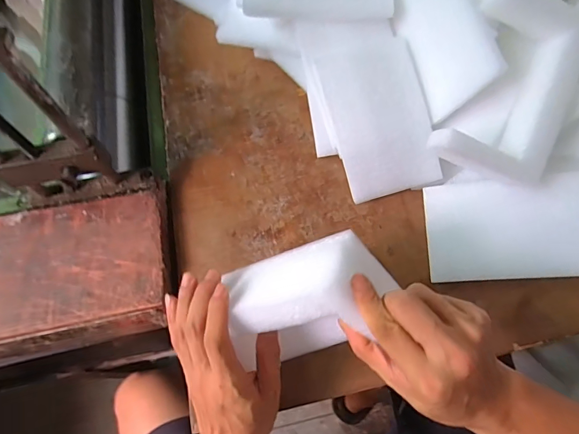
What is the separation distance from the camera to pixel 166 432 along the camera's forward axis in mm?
575

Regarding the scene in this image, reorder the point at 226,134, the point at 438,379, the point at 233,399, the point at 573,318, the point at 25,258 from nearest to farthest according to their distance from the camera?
the point at 438,379 → the point at 233,399 → the point at 573,318 → the point at 25,258 → the point at 226,134

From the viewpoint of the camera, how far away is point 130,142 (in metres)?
0.57

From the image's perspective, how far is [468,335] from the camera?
0.25 m

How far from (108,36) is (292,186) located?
387mm

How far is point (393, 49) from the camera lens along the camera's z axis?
18.38 inches

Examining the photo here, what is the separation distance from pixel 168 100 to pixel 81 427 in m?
1.04

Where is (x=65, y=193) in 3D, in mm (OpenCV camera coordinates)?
(-259, -28, 497)

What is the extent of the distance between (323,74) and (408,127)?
0.12 metres

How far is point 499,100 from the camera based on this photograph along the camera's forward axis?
429 millimetres

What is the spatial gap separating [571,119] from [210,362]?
419 mm

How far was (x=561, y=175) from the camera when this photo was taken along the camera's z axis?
1.350ft

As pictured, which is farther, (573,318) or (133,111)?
(133,111)

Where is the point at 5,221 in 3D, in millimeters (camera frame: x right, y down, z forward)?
(-327, 5, 502)

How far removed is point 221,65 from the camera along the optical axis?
60.4 cm

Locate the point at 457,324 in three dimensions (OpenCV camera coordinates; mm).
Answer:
(111, 71, 259)

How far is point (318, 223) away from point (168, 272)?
18.2cm

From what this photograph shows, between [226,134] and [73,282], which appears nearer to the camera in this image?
[73,282]

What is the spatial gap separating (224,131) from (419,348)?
1.310 ft

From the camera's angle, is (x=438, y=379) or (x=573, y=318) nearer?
(x=438, y=379)

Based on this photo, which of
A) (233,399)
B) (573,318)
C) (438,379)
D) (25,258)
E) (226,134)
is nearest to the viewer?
(438,379)

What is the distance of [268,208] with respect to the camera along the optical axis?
0.51 meters

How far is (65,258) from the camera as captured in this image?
0.48 meters
